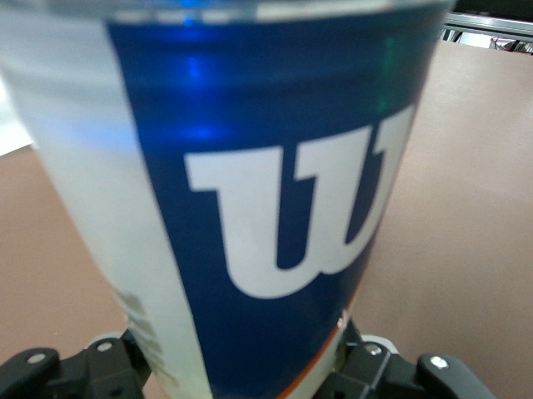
(1) does the can near column 242, row 200 fall within 17 cm of gripper tips
Answer yes or no.
Solution: Yes.
